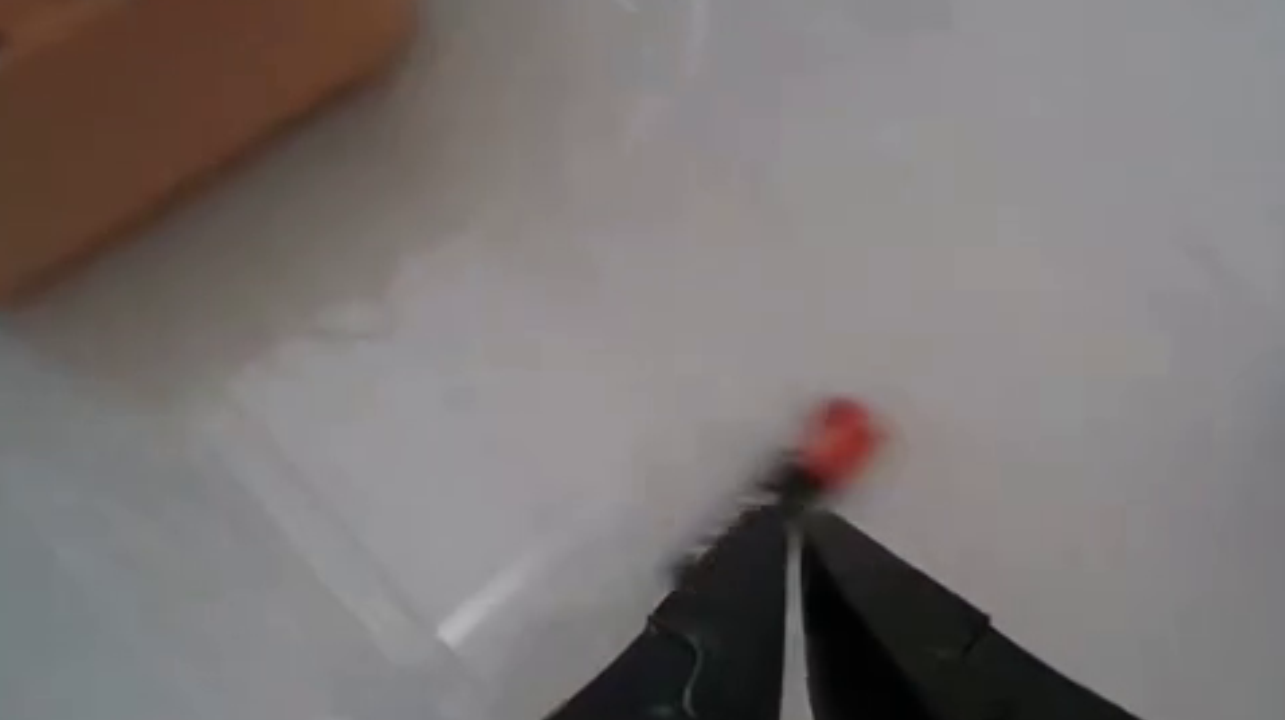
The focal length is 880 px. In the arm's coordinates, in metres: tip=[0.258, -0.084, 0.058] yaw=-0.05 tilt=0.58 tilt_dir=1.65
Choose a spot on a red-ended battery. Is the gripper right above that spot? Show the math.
Red-ended battery: at (818, 452)
Where the gripper would land: (784, 556)
Gap right in the picture ≈ 0.007 m
Gap up in the picture ≈ 0.020 m
Picture right, in the arm's axes = (cos(yaw), sin(yaw)) = (cos(-0.05), sin(-0.05)) = (0.999, -0.050)
Picture up, in the arm's axes = (-sin(yaw), cos(yaw)) = (0.050, 0.999)
Move = gap right × picture right + gap up × picture up = 0.007 × (0.999, -0.050) + 0.020 × (0.050, 0.999) = (0.008, 0.020) m
Target = tip + move = (0.258, -0.084) + (0.008, 0.020) = (0.266, -0.064) m
Length of the move = √(0.008² + 0.020²) = 0.022 m
Lined up (within 0.02 m)? 0.022 ≥ 0.02, so no
